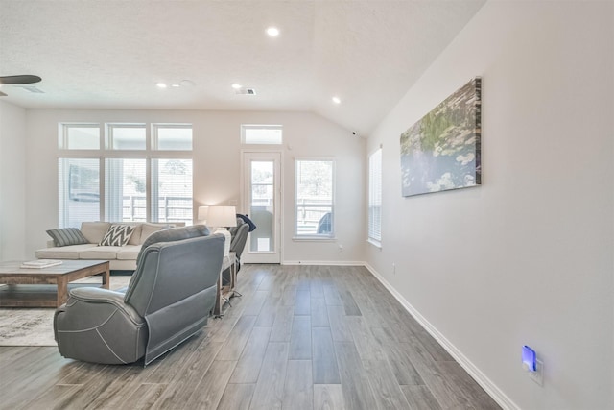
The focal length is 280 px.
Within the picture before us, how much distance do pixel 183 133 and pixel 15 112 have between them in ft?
10.2

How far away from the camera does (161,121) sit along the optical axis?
219 inches

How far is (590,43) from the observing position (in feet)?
3.71

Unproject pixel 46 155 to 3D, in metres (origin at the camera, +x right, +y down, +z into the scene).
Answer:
(-5.24, -1.00, 5.55)

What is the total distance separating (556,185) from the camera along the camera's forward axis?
1.28m

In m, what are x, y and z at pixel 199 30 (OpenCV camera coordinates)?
(-1.17, -1.89, 2.98)

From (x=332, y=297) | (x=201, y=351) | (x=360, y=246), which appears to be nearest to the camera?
(x=201, y=351)

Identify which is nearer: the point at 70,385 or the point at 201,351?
the point at 70,385

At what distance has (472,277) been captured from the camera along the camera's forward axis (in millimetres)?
1950

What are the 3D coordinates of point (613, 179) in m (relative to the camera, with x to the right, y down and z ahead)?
(1.16, -0.10, 1.04)

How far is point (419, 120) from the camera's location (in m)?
2.85

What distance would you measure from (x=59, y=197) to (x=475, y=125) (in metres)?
7.19

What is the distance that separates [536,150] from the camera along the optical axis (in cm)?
140

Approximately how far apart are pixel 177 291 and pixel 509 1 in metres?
2.89

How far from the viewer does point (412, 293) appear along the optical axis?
10.1ft

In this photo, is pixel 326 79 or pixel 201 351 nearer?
pixel 201 351

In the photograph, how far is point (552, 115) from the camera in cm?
130

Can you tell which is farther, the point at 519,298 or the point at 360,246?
the point at 360,246

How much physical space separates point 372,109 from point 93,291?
3965mm

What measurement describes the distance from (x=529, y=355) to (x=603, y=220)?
0.80 meters

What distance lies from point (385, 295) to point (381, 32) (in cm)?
304

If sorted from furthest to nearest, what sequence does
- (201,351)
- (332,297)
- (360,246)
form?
1. (360,246)
2. (332,297)
3. (201,351)

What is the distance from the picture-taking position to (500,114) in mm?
1677
